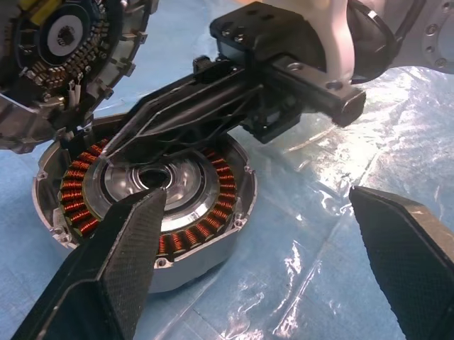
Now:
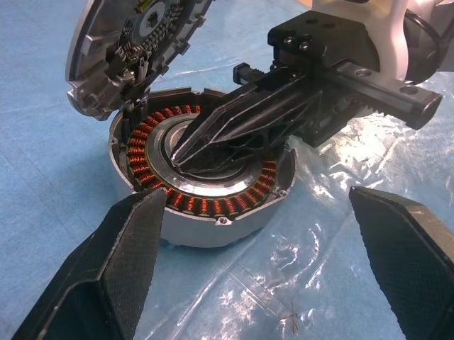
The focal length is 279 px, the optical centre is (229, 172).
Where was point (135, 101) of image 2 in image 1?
[76, 129]
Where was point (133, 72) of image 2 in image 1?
[62, 98]
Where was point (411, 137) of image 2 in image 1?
[394, 146]
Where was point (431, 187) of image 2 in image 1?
[419, 200]
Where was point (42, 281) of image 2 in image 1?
out of view
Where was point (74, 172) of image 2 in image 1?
[10, 211]
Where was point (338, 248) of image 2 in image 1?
[314, 281]
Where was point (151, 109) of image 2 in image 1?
[97, 136]
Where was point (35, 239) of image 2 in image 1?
out of view
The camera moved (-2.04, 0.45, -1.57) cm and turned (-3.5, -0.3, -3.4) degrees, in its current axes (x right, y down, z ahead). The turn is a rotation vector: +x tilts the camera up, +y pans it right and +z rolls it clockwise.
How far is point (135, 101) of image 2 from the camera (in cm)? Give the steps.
Match in image 1: (76, 129)
Lens distortion: small
Without the rotation = (76, 129) rotated by (3.5, 0.3, 3.4) degrees = (79, 102)
Shift in x = 79 - 135 = -56 px
Pixels from centre = 79 - 229 = -150 px
Depth = (focal length * move right - pixels from centre * move ahead) / shift = (279 * (-2.04) - (-150) * (-1.57)) / (-56) = (-569.16 - 235.5) / (-56) = -804.66 / (-56) = 14.4 cm
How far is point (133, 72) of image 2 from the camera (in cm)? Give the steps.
Match in image 1: (62, 98)
Lens distortion: small
Without the rotation = (62, 98) rotated by (3.5, 0.3, 3.4) degrees = (66, 70)
Shift in x = 66 - 133 = -67 px
Pixels from centre = 66 - 229 = -163 px
Depth = (focal length * move right - pixels from centre * move ahead) / shift = (279 * (-2.04) - (-163) * (-1.57)) / (-67) = (-569.16 - 255.91) / (-67) = -825.07 / (-67) = 12.3 cm
